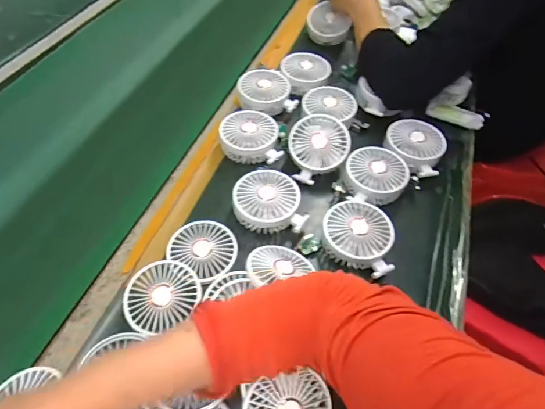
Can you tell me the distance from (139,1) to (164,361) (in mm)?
888

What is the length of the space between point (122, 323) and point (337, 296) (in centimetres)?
25.3

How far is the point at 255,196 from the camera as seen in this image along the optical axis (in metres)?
0.497

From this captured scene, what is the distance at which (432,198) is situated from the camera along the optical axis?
0.555 metres

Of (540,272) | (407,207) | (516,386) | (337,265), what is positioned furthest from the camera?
(540,272)

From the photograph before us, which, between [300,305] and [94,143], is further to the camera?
[94,143]

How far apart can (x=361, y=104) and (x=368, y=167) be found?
16.8 centimetres

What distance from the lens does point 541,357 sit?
66.3 cm

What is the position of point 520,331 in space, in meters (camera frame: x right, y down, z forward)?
(0.457, 0.234, 0.695)

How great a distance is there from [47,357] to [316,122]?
445 mm

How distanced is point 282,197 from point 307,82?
0.877 feet

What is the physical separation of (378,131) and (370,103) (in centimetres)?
5.2

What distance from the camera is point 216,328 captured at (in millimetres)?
298

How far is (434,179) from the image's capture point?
574 mm

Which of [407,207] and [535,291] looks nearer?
[407,207]

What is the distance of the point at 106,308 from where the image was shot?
439 mm

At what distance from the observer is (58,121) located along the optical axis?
0.624m

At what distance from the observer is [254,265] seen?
441 millimetres

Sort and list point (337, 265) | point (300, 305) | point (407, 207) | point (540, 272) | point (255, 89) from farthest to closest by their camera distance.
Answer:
point (540, 272) > point (255, 89) > point (407, 207) > point (337, 265) > point (300, 305)

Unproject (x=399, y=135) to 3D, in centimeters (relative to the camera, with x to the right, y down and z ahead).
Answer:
(19.4, -10.5, 57.6)

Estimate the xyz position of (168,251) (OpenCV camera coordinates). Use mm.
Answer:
(-132, 60, 479)

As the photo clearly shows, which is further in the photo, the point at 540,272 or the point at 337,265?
the point at 540,272

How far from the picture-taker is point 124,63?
746 millimetres
